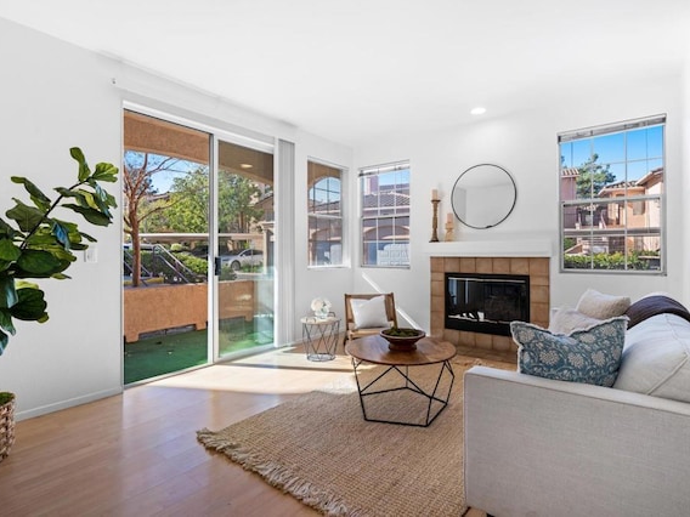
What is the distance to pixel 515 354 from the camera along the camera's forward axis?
162 inches

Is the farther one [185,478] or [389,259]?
[389,259]

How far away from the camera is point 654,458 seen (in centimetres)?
118

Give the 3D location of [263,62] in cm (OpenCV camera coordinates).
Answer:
(-66, -158, 321)

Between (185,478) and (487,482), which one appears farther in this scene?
(185,478)

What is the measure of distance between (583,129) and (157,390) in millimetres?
4666

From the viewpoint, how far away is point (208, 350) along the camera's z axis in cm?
405

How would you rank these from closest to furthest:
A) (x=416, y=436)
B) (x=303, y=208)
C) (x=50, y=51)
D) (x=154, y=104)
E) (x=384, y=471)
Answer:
(x=384, y=471)
(x=416, y=436)
(x=50, y=51)
(x=154, y=104)
(x=303, y=208)

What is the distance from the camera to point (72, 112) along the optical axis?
299cm

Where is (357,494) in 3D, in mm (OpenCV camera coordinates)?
(61, 1090, 1818)

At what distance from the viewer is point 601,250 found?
12.6 ft

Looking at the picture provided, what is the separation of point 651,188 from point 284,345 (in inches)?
162

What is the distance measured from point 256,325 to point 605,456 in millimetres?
3754

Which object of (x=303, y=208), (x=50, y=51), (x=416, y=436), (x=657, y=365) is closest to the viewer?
(x=657, y=365)

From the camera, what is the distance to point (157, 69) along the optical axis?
11.0ft

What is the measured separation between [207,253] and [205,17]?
6.96 feet

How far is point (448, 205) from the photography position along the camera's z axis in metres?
4.79

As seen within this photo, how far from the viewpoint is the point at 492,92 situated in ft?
12.4

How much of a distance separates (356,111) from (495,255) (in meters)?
2.19

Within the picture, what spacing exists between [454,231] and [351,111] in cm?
186

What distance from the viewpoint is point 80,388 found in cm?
303

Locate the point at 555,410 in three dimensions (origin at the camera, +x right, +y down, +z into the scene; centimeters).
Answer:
(74, 53, 135)

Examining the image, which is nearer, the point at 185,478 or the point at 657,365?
the point at 657,365
